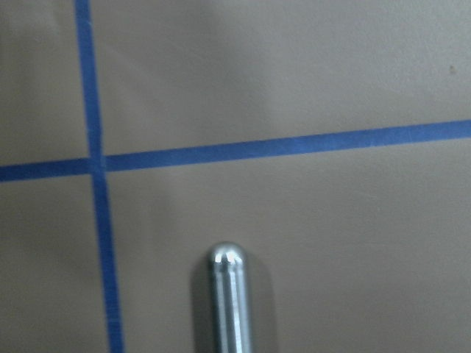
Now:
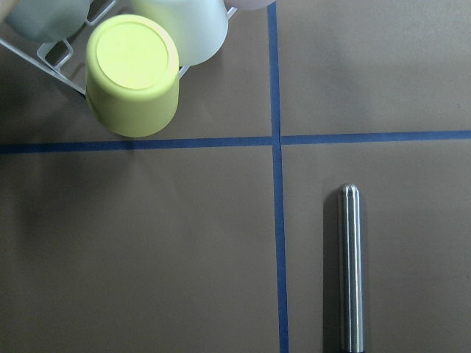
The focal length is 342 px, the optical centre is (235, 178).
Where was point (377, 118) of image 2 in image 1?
[283, 109]
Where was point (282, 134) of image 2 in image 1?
[108, 153]
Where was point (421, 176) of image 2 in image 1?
[377, 218]
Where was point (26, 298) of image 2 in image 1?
out of view
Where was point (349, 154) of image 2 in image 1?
[232, 182]
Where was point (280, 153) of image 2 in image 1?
[106, 188]
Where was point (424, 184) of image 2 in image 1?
[383, 232]
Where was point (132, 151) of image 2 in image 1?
out of view
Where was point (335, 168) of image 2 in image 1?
[207, 211]
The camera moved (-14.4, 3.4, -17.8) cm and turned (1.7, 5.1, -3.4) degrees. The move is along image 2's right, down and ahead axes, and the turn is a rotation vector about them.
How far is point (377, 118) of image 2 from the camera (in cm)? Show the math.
Match in image 1: (283, 109)
Lens distortion: small
Without the rotation = (283, 109) rotated by (-1.7, -5.1, 3.4) degrees = (256, 122)
Disparity in x = 256 - 377 = -121 px
Pixels from centre = 256 - 235 = 21 px
Depth = (focal length * move right - pixels from centre * move ahead) / disparity = (342 * (-14.4) - 21 * (-17.8)) / (-121) = (-4924.8 - (-373.8)) / (-121) = -4551 / (-121) = 37.6 cm
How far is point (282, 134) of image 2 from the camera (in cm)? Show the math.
Match in image 1: (108, 153)
Lens distortion: small
Without the rotation = (108, 153) rotated by (-1.7, -5.1, 3.4) degrees = (74, 154)
Disparity in x = 74 - 282 = -208 px
Pixels from centre = 74 - 235 = -161 px
Depth = (focal length * move right - pixels from centre * move ahead) / disparity = (342 * (-14.4) - (-161) * (-17.8)) / (-208) = (-4924.8 - 2865.8) / (-208) = -7790.6 / (-208) = 37.5 cm
